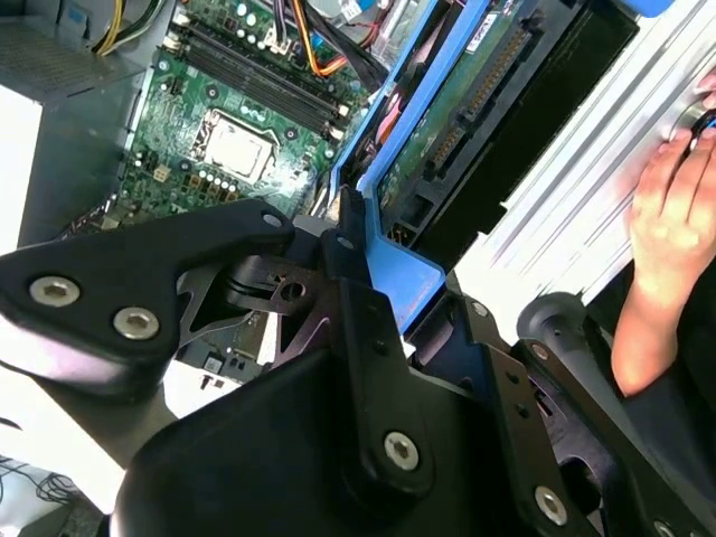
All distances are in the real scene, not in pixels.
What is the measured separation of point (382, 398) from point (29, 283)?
56mm

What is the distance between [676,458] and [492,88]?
1.978ft

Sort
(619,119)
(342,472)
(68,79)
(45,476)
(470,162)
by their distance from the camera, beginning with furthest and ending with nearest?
(45,476), (619,119), (68,79), (470,162), (342,472)

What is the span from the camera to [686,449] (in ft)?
1.700

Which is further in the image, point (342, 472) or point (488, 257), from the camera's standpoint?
point (488, 257)

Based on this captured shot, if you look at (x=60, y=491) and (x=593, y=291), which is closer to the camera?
(x=593, y=291)

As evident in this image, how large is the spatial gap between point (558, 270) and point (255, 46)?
389mm

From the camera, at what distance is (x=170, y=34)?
0.348m

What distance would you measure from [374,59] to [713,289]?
1.625 ft

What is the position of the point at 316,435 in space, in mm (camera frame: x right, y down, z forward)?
(-6, 26, 67)

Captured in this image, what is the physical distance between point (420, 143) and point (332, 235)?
46 mm

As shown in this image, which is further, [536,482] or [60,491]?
[60,491]

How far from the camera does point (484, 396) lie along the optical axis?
0.090 meters

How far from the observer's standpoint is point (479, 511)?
0.069 m

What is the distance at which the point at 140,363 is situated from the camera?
63mm

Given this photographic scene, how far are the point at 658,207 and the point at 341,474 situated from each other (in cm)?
46.4

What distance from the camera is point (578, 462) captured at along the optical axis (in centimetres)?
10.1

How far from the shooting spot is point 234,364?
0.363 m

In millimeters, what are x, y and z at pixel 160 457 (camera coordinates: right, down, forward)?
(-24, 24, 55)

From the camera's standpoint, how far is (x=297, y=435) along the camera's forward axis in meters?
0.066

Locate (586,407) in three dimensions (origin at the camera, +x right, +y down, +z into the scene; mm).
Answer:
(54, 34, 104)

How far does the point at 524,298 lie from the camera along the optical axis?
52.0 cm

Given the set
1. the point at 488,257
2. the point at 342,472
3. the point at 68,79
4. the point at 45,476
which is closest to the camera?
the point at 342,472
